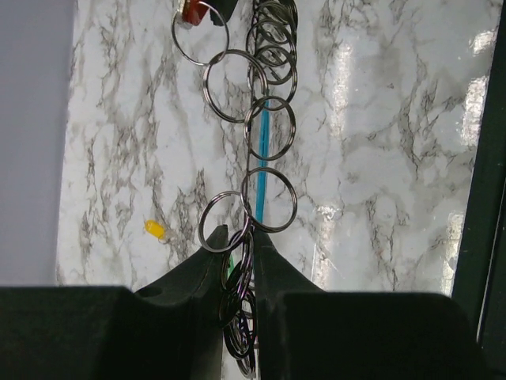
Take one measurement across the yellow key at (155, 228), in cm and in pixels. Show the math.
Actual span ≈ 4.3 cm
Opposite edges: (145, 222), (164, 235)
Span in the image = √((164 − 145)² + (235 − 222)²) = 23 px
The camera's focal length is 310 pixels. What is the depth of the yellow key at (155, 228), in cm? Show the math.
Depth = focal length × actual span ÷ span in the image = 310 × 4.3 ÷ 23 = 58.0 cm
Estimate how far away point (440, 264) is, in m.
0.393
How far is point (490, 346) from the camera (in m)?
0.377
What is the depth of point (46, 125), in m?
0.598
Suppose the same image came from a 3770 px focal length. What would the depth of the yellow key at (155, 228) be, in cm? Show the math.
Depth = focal length × actual span ÷ span in the image = 3770 × 4.3 ÷ 23 = 704.8 cm
